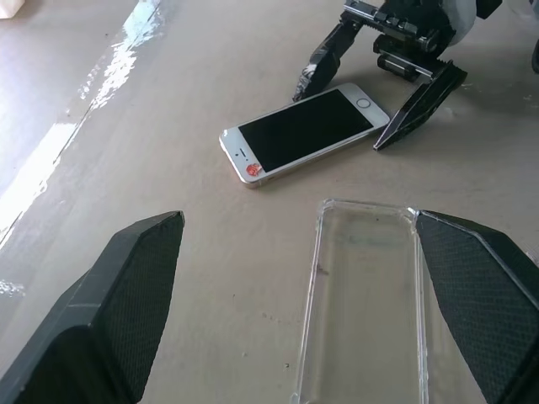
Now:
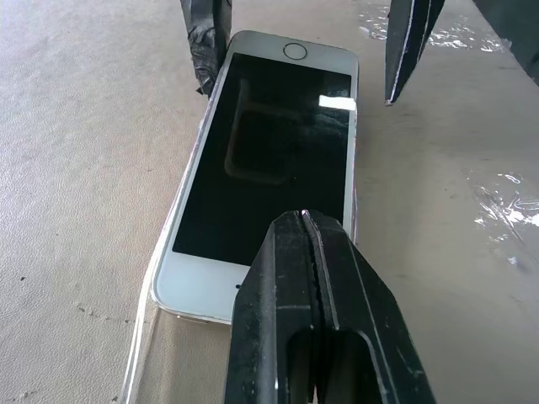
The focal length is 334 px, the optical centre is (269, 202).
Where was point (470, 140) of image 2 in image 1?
[527, 216]
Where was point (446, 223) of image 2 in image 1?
hidden
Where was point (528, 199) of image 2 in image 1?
out of view
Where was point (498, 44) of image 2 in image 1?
out of view
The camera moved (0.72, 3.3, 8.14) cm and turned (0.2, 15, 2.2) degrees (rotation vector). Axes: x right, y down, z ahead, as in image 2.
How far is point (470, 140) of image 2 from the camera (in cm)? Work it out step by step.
In image 1: (527, 216)
Lens distortion: small
Corrected for the turn = (527, 216) rotated by (-0.2, -15, -2.2) degrees = (409, 208)
Shift in y = 208 − 140 = 68 px
Pixels from centre = 208 − 202 = 6 px
Depth = (focal length × move down − pixels from centre × move ahead) ÷ shift = (334 × 3.3 − 6 × 8.14) ÷ 68 = (1102.2 − 48.84) ÷ 68 = 1053.36 ÷ 68 = 15.5 cm
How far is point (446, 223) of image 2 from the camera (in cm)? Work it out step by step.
In image 1: hidden, so can't triangulate
Depth by eye ≈ 12.4 cm
